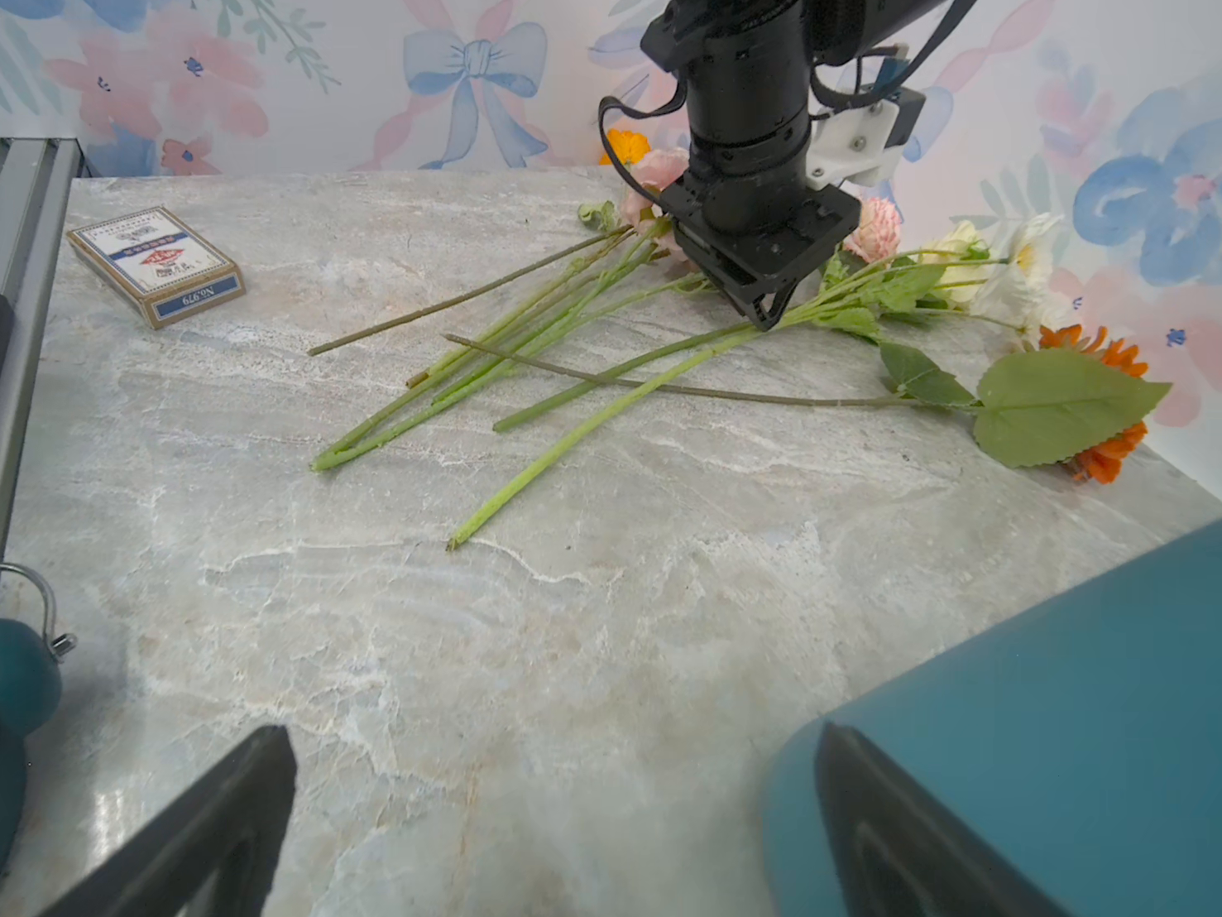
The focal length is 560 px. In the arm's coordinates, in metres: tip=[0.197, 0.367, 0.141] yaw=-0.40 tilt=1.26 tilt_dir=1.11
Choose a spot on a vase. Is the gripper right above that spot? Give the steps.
Vase: pixel (1177, 673)
Where the gripper would land: (479, 893)
Offset right in the image ≈ 0.106 m
Offset up in the image ≈ 0.009 m
Image right, in the arm's axes = (cos(yaw), sin(yaw)) = (cos(-0.40), sin(-0.40)) = (0.921, -0.389)
Image up, in the arm's axes = (-sin(yaw), cos(yaw)) = (0.389, 0.921)
Move = offset right × image right + offset up × image up = 0.106 × (0.921, -0.389) + 0.009 × (0.389, 0.921) = (0.101, -0.033) m
Target = tip + move = (0.197, 0.367) + (0.101, -0.033) = (0.298, 0.334) m
Distance to move = √(0.101² + (-0.033)²) = 0.106 m
Lined up (within 0.02 m)? 0.106 ≥ 0.02, so no
